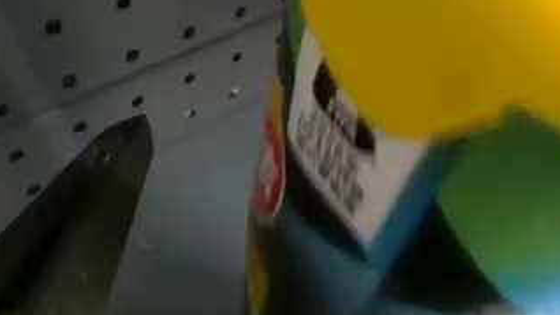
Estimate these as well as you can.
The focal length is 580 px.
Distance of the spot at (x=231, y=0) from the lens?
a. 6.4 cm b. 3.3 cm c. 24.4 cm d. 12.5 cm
c. 24.4 cm
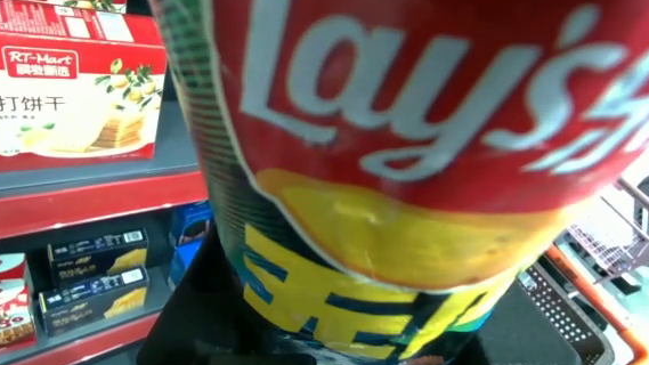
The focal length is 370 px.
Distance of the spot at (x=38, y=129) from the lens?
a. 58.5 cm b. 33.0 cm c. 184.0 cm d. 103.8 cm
b. 33.0 cm
